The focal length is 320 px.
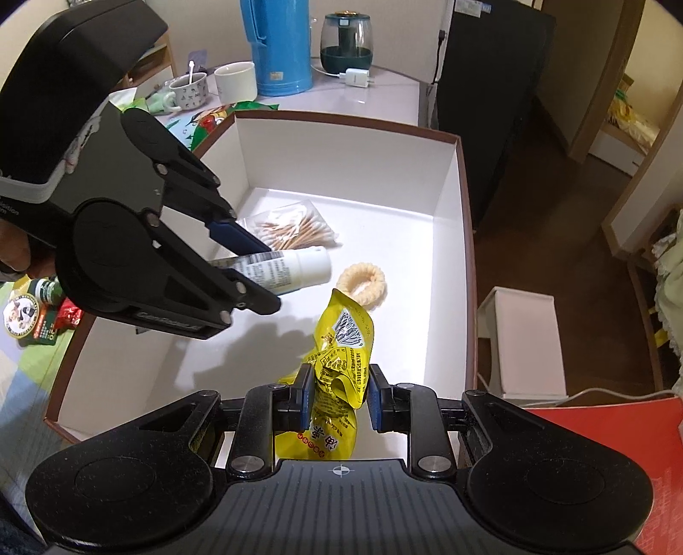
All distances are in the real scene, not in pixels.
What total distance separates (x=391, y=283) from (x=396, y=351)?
0.07 meters

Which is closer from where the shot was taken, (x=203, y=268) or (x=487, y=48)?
(x=203, y=268)

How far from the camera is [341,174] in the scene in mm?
349

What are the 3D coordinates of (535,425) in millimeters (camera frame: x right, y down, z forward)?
(50, 34, 67)

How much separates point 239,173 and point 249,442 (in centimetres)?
35.2

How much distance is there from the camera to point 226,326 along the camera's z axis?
144 millimetres

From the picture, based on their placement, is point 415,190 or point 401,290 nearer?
point 401,290

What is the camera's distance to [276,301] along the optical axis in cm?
19.5

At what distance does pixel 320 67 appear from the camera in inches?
25.58

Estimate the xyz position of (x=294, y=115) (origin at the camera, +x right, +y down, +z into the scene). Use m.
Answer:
(-0.049, -0.187, 0.292)

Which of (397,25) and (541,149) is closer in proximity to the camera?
(397,25)

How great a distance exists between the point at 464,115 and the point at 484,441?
1018 millimetres

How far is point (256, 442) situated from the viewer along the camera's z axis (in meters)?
0.07

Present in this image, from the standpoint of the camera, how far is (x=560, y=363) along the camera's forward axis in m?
0.70

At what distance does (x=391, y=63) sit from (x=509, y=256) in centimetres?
98.0

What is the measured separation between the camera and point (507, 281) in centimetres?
124.8

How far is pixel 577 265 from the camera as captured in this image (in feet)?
4.34

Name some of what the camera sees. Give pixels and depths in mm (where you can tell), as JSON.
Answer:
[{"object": "white tube", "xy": [295, 269], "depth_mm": 206}, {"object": "blue thermos", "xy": [273, 47], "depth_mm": 474}, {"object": "cream hair tie", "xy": [367, 284]}, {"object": "crumpled yellow snack packet", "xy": [342, 359], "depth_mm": 142}, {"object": "white stool", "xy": [525, 342], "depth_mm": 739}]
